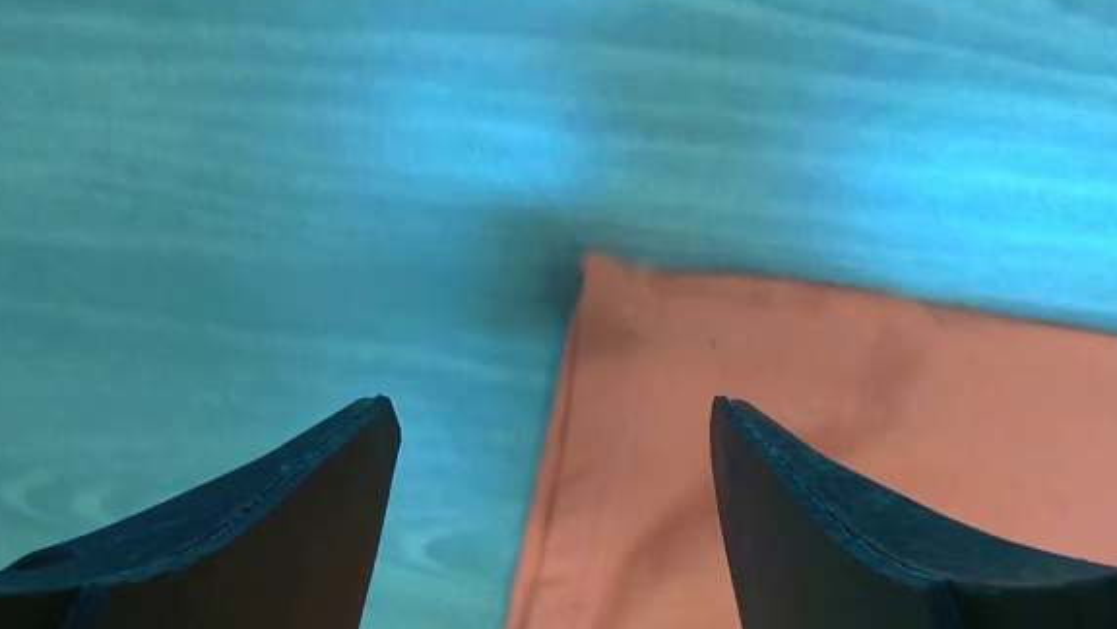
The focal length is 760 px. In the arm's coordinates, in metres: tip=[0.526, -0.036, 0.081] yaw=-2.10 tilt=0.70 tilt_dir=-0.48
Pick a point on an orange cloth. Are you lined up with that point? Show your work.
Orange cloth: at (1048, 435)
Where the gripper would land if lowered vertically: (570, 349)
Gap right in the picture ≈ 0.130 m
Gap up in the picture ≈ -0.025 m
Picture right, in the arm's axes = (cos(yaw), sin(yaw)) = (cos(-2.10), sin(-2.10)) = (-0.505, -0.863)
Picture up, in the arm's axes = (-sin(yaw), cos(yaw)) = (0.863, -0.505)
Move = gap right × picture right + gap up × picture up = 0.130 × (-0.505, -0.863) + (-0.025) × (0.863, -0.505) = (-0.087, -0.100) m
Target = tip + move = (0.526, -0.036) + (-0.087, -0.100) = (0.439, -0.136) m
Distance to move = √((-0.087)² + (-0.100)²) = 0.133 m
Lined up (within 0.02 m)? 0.133 ≥ 0.02, so no
